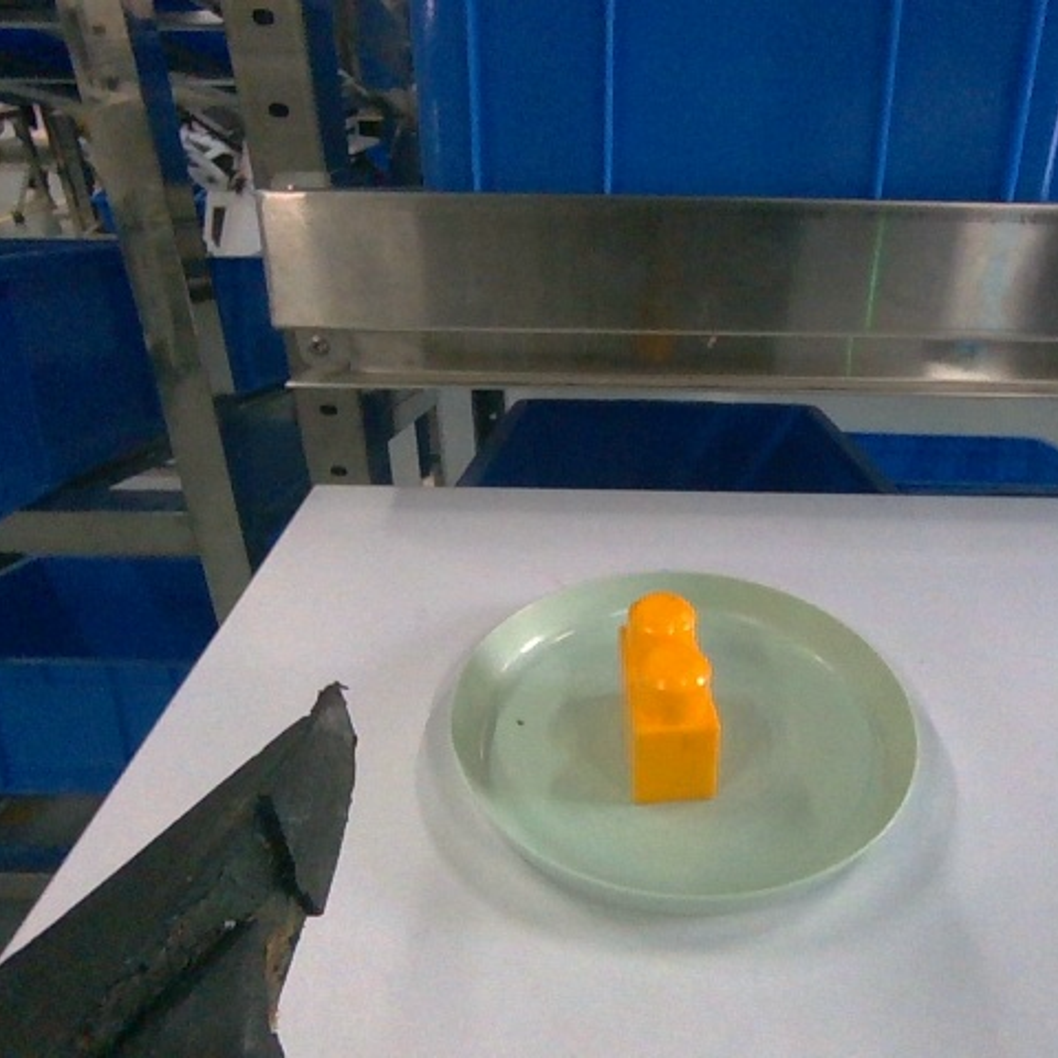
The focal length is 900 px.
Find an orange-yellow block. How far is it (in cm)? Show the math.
Pixel: (673, 721)
Edge pixels: (668, 593), (674, 798)
Span in pixels = √((674 − 668)² + (798 − 593)²) = 205 px
True span ≈ 7.5 cm
Distance = focal length × true span / span in pixels = 900 × 7.5 / 205 = 32.9 cm
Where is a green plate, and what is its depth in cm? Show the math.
Pixel: (816, 715)
Edge pixels: (455, 742), (918, 742)
Span in pixels = 918 − 455 = 463 px
True span ≈ 17.5 cm
Distance = focal length × true span / span in pixels = 900 × 17.5 / 463 = 34.0 cm
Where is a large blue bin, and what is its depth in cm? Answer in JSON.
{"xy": [31, 386], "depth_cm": 63.9}
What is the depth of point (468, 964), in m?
0.281
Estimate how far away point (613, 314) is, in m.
0.454
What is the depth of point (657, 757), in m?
0.316
